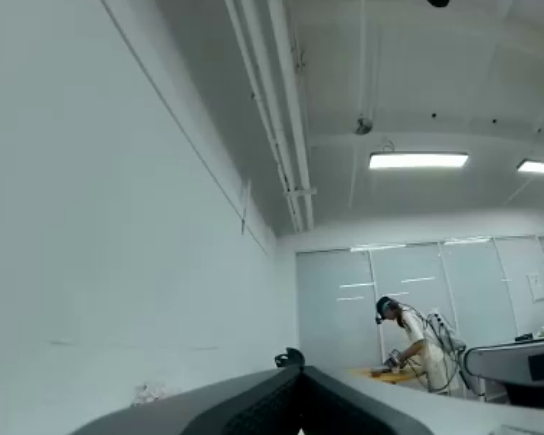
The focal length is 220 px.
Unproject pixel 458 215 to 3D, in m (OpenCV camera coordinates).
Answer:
(2.854, -0.173, 2.721)

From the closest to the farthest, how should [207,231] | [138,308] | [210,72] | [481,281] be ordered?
[138,308] → [207,231] → [210,72] → [481,281]

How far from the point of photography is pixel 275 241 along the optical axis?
311.3cm

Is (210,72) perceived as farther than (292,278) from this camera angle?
No

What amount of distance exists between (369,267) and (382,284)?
29.0cm

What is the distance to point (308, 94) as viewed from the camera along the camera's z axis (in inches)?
95.00

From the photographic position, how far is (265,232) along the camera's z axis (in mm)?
2647

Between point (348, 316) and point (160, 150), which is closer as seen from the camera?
point (160, 150)

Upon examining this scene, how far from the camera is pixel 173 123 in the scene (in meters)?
1.08

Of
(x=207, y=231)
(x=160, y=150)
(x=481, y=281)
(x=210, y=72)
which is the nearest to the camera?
(x=160, y=150)

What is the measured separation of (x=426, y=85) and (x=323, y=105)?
4.124ft

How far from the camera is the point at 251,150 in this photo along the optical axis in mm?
2458

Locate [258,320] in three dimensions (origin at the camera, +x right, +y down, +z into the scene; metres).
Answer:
(-0.145, 0.963, 1.896)

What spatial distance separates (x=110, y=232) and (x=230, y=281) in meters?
0.98

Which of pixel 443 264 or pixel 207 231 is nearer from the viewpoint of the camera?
pixel 207 231

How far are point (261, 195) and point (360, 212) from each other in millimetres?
1498

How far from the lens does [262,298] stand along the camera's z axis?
2.15 m

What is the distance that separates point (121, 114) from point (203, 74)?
95.5cm

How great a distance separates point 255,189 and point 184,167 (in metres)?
1.33

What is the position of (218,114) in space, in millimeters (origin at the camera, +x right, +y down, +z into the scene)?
(-430, -825, 1716)

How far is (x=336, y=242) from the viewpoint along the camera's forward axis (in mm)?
2933

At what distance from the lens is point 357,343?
2199mm

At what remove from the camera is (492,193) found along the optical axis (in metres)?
2.76
